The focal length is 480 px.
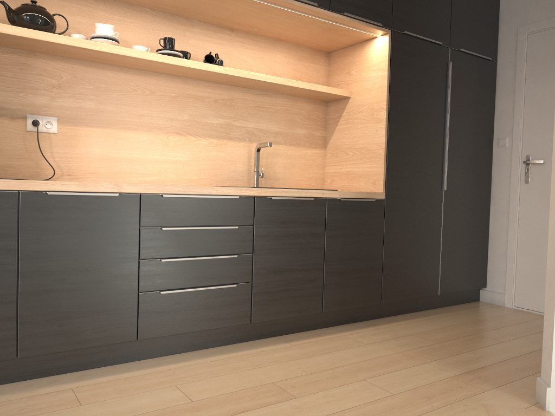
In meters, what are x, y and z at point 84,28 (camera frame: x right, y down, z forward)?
(-1.05, -0.97, 2.61)

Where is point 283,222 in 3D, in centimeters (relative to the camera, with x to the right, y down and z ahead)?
(3, 8, 269)

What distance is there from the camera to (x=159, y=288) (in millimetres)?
2298

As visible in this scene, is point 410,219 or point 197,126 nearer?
point 197,126

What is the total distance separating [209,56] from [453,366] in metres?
2.18

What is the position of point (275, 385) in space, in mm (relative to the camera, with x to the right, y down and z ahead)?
(-8, 765, 2064)

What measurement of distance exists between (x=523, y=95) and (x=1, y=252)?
3.55 m

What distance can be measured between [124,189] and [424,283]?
221 cm

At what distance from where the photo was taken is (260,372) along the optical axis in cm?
221

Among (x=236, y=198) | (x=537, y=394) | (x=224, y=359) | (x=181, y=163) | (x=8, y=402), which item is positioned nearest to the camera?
(x=8, y=402)

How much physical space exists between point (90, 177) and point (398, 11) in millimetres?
2184

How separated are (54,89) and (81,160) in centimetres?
39

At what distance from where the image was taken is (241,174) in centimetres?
321

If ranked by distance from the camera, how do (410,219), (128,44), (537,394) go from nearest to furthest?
(537,394), (128,44), (410,219)

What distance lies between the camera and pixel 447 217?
3521 mm

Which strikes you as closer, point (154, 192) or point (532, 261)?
point (154, 192)

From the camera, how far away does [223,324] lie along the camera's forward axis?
2504mm

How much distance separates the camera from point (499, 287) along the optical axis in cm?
376

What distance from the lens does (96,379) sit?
2074mm

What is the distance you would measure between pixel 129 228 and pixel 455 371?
1.68 m

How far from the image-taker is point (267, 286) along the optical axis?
2652 mm

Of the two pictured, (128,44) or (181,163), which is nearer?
(128,44)

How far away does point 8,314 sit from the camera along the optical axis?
1.94m
